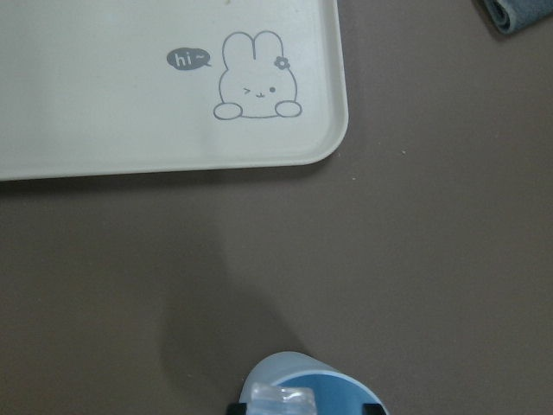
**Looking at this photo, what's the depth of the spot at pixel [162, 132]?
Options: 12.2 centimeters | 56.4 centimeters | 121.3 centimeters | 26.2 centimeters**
26.2 centimeters

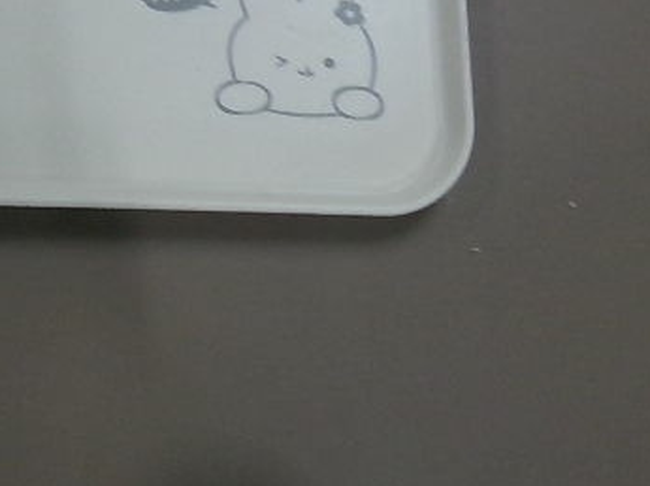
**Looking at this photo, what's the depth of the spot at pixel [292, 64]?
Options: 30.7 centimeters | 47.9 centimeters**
30.7 centimeters

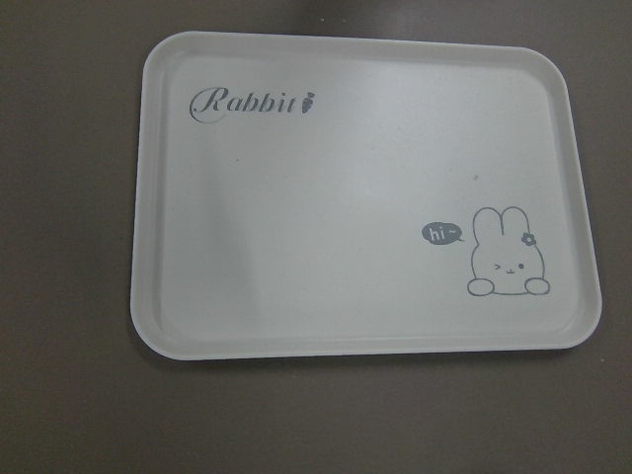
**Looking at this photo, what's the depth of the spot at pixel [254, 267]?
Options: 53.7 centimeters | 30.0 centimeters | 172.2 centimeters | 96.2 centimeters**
30.0 centimeters

